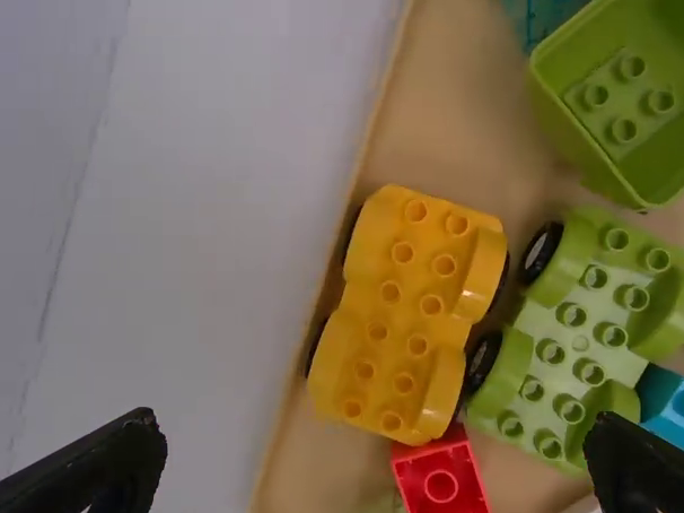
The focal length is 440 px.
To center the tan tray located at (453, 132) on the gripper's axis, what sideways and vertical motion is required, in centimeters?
Right 3.5 cm, up 4.4 cm.
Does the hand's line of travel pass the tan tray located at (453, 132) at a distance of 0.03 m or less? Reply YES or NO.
NO.
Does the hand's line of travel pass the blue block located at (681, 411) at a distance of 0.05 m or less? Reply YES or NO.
NO.
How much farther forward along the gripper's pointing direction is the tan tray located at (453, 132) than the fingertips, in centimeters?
12.8 cm.
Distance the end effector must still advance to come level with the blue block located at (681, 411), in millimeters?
53 mm.
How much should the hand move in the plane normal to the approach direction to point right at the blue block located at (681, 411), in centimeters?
Right 11.4 cm, down 4.4 cm.
